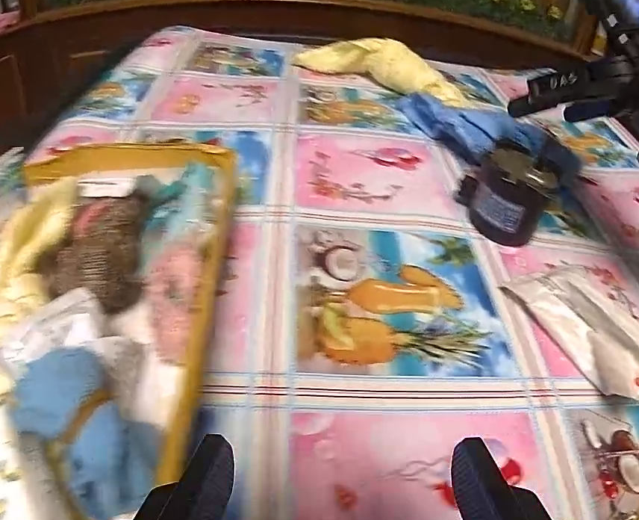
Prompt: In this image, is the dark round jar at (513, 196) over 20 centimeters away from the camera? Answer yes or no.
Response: Yes

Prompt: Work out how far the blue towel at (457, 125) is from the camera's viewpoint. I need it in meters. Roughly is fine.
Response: 0.40 meters

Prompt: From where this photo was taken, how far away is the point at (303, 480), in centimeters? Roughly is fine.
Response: 18 centimeters

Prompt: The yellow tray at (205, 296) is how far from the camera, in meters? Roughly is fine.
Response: 0.20 meters

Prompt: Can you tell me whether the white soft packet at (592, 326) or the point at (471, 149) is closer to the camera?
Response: The white soft packet at (592, 326)

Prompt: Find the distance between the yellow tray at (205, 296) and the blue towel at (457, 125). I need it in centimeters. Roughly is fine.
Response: 31 centimeters

